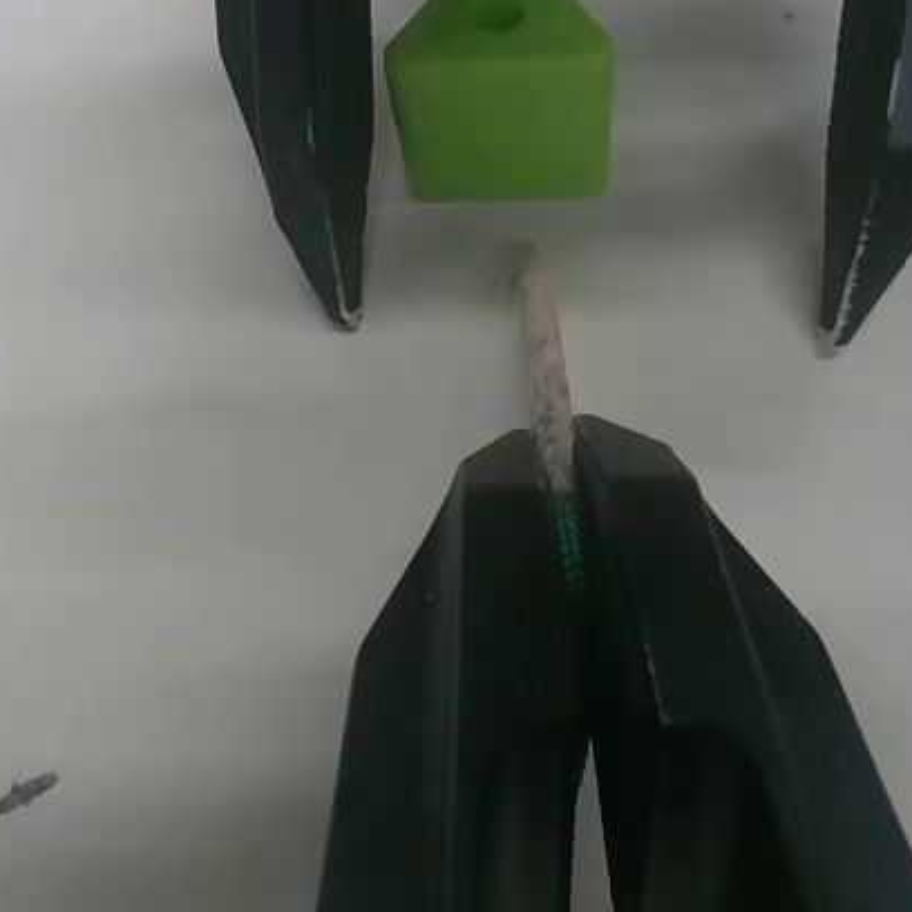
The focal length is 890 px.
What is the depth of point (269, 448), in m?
0.113
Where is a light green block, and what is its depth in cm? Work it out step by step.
Position in the image: (504, 70)
Endpoints: (385, 68), (613, 64)
Apparent span = sqrt((613 - 385)**2 + (68 - 64)**2) = 228 px
Actual span ~ 3.1 cm
Depth = focal length * actual span / apparent span = 890 * 3.1 / 228 = 12.1 cm
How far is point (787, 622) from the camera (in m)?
0.066
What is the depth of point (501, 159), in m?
0.130
